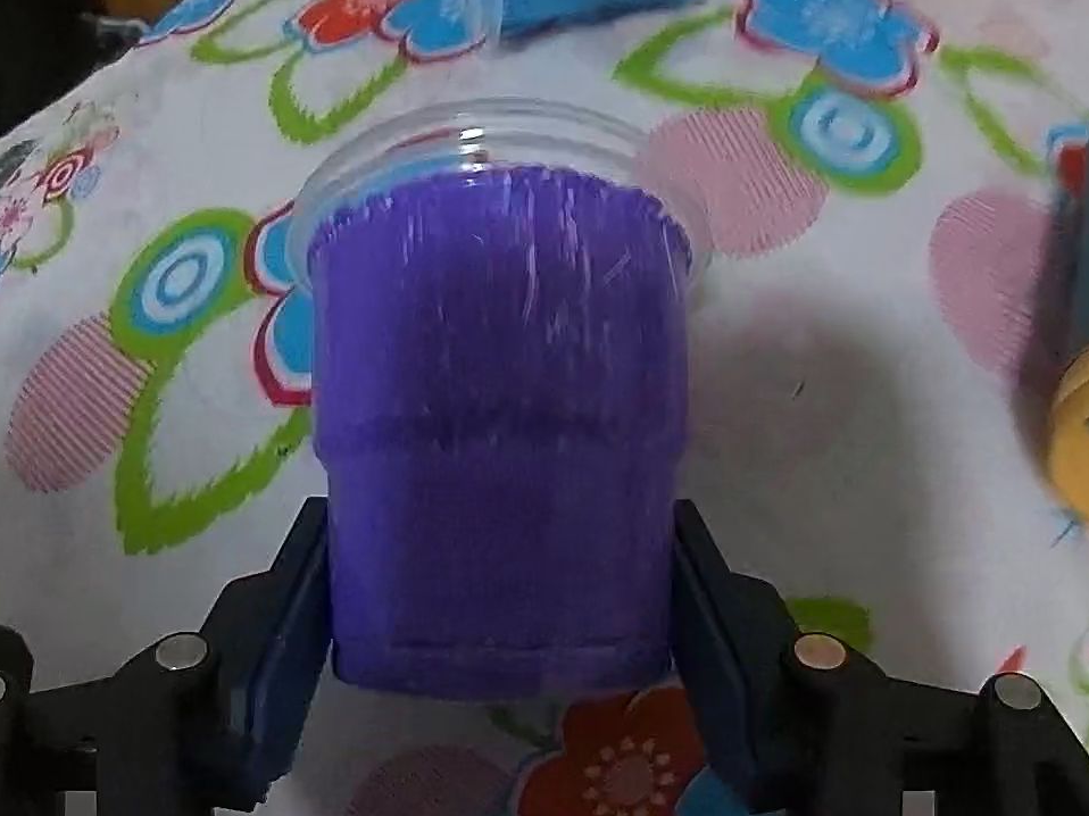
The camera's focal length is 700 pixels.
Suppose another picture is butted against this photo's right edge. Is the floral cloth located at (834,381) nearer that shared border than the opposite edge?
yes

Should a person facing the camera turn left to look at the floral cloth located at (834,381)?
yes

